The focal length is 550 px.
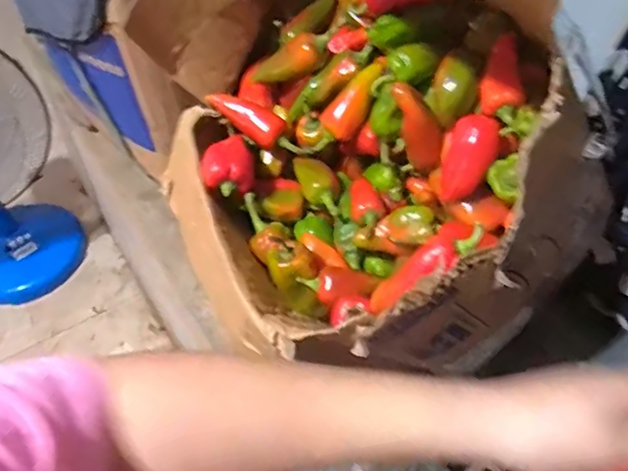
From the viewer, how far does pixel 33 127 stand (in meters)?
1.158

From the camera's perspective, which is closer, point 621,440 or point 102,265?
point 621,440

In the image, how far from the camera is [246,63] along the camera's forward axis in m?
0.607

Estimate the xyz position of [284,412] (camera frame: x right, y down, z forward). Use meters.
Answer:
(-0.017, 0.103, 0.319)

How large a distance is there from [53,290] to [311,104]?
42.99 inches

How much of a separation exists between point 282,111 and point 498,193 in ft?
0.823

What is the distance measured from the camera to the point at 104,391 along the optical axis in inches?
11.17

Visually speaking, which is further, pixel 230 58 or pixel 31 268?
pixel 31 268

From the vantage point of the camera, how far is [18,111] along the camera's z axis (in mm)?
1134

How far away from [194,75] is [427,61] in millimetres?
231

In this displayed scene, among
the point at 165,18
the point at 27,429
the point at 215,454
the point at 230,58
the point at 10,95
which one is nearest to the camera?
the point at 27,429

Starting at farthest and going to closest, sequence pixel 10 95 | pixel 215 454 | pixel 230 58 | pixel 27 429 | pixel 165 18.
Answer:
pixel 10 95 → pixel 230 58 → pixel 165 18 → pixel 215 454 → pixel 27 429

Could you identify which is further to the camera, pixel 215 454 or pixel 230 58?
pixel 230 58

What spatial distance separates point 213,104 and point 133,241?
100.7 centimetres

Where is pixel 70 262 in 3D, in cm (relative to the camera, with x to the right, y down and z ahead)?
(-61.6, 6.9, 139.3)

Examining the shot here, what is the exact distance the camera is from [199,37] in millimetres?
535

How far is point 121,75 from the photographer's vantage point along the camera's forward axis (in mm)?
681

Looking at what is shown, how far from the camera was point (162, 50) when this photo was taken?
1.707 ft

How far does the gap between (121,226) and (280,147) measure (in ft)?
3.490

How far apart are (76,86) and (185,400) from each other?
2.006 feet

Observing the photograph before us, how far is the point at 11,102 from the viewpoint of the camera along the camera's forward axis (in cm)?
112.3

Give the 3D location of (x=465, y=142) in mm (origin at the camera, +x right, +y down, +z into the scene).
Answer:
(121, -74, 435)

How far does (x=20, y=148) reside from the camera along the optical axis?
1170 mm
